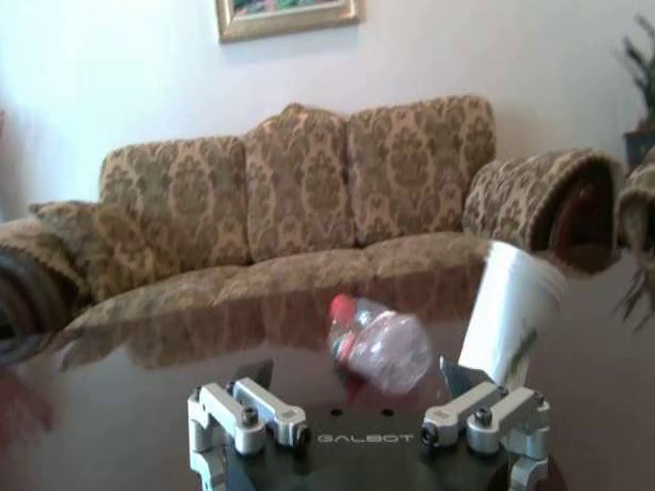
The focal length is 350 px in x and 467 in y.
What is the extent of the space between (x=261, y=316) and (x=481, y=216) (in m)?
1.16

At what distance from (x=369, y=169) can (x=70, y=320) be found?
1304 mm

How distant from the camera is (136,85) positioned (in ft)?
6.61

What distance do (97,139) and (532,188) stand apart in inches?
87.87

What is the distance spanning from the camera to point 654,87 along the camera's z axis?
1.81m

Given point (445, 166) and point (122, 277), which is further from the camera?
point (445, 166)

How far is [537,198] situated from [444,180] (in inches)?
22.38

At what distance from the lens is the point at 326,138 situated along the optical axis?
5.787 ft

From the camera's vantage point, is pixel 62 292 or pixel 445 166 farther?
pixel 445 166

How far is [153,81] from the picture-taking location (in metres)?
2.01

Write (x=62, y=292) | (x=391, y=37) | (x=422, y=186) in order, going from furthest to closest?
(x=391, y=37), (x=422, y=186), (x=62, y=292)

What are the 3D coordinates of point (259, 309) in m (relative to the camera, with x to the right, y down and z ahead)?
(-0.136, 0.097, 0.703)

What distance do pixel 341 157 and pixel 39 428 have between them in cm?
150.3

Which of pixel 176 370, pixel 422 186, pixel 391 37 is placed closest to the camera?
pixel 176 370

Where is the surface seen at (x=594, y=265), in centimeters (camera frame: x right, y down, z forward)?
(50.0, 2.8, 63.3)

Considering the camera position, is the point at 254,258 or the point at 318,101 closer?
the point at 254,258

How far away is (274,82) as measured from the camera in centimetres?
201.4

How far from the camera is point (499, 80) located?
2000 mm

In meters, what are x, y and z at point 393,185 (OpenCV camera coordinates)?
(0.321, -0.219, 1.689)

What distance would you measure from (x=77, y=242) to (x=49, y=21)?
50.51 inches

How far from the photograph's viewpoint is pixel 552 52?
1984 millimetres

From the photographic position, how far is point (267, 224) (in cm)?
171.5

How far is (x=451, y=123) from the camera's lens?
1.72m
